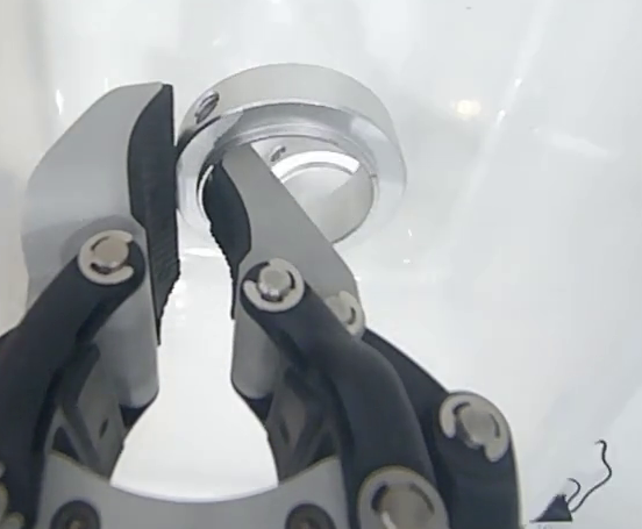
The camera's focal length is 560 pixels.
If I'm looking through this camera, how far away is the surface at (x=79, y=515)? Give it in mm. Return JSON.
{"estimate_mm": 65}
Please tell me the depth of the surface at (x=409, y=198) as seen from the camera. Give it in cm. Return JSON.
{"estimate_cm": 23.8}
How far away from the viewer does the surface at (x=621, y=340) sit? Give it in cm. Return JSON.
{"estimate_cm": 30.5}
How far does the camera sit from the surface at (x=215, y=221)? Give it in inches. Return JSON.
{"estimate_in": 4.8}
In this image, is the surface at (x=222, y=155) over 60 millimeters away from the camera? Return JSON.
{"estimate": true}
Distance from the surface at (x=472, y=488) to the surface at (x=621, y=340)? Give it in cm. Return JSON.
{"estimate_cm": 25.8}
